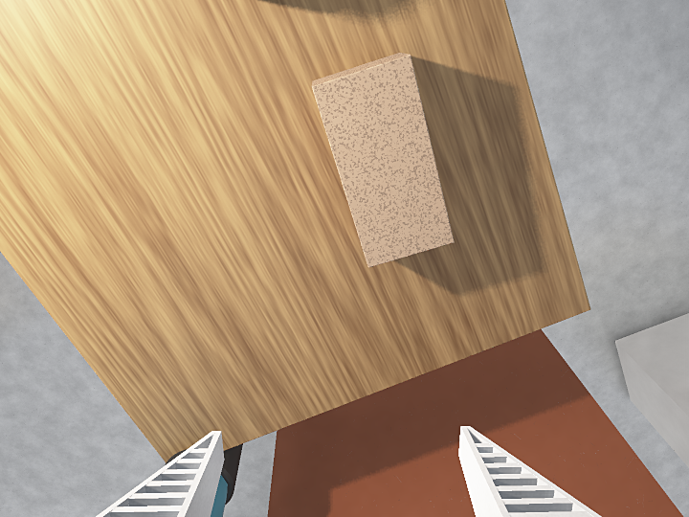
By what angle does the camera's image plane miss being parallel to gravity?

about 67 degrees

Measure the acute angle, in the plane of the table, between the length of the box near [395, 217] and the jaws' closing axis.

about 74 degrees

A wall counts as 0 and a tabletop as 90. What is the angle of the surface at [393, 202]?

about 90 degrees

